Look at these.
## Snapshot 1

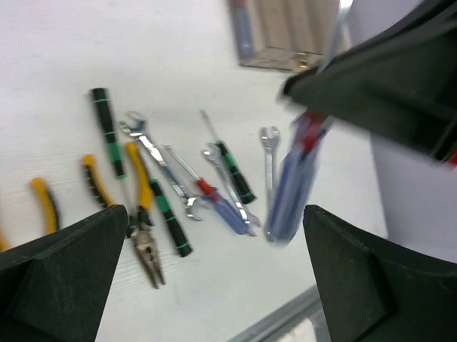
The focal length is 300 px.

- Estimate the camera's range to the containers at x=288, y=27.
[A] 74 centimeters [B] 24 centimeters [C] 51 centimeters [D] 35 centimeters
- C
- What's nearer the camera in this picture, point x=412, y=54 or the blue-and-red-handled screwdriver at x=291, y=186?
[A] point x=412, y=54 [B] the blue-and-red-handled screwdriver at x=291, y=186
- A
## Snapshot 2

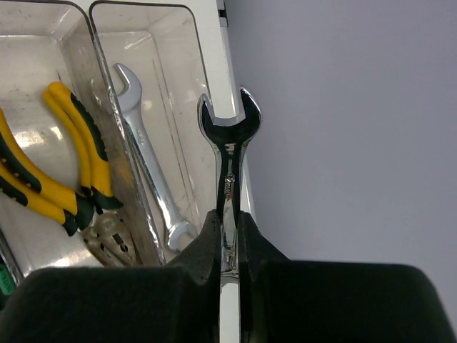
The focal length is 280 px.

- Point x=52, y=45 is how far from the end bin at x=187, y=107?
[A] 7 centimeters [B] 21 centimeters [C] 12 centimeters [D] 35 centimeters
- C
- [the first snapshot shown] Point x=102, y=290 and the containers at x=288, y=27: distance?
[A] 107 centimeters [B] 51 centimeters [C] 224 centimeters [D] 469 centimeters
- B
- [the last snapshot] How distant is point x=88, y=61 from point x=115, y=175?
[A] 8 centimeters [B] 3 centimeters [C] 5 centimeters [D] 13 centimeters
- A
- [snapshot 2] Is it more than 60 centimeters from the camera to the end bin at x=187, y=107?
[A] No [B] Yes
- A
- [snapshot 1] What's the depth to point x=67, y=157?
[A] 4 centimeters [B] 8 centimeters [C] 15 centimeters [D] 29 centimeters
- D
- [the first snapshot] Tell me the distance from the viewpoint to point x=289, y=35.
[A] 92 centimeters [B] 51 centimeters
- B
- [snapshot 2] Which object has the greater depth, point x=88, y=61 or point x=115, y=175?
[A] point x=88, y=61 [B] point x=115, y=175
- B
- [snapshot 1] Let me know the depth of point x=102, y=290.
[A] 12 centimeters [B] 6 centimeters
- A
